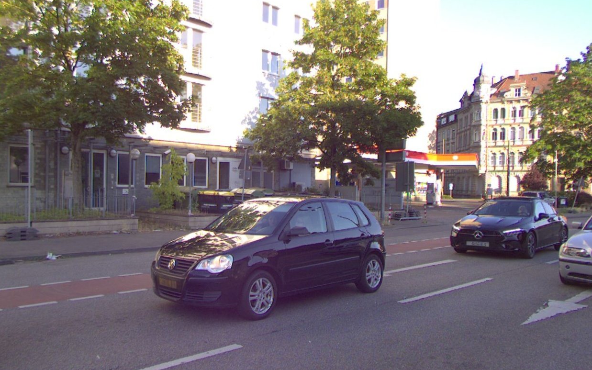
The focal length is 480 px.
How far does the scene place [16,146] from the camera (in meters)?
17.8

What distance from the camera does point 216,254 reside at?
17.9 ft

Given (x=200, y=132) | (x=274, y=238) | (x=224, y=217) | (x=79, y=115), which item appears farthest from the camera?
(x=200, y=132)

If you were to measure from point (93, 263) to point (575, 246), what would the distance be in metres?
8.89

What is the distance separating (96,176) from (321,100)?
36.9 ft

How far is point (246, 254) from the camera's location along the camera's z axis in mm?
5566

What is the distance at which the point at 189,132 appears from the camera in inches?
961

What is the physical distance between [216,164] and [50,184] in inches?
367

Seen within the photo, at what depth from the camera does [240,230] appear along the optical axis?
6124 millimetres

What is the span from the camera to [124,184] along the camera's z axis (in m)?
21.6

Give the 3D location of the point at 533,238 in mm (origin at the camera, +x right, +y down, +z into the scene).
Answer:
(5593, 1236, 12186)

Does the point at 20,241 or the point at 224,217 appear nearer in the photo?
the point at 224,217

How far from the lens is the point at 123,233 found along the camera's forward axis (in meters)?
14.6

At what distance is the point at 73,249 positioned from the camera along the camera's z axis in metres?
11.4

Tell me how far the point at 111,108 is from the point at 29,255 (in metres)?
4.98

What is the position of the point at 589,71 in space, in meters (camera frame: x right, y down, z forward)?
(28.25, -10.67, 50.91)

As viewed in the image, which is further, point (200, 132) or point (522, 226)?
point (200, 132)

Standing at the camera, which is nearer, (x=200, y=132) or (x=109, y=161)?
(x=109, y=161)

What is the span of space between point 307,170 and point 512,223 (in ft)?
67.4

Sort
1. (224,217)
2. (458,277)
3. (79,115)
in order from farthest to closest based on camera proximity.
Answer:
(79,115) → (458,277) → (224,217)

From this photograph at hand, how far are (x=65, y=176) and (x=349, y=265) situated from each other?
13.8 metres

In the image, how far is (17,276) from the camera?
780cm

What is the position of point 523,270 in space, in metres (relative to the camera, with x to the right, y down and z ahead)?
(4.32, 1.59, 9.80)
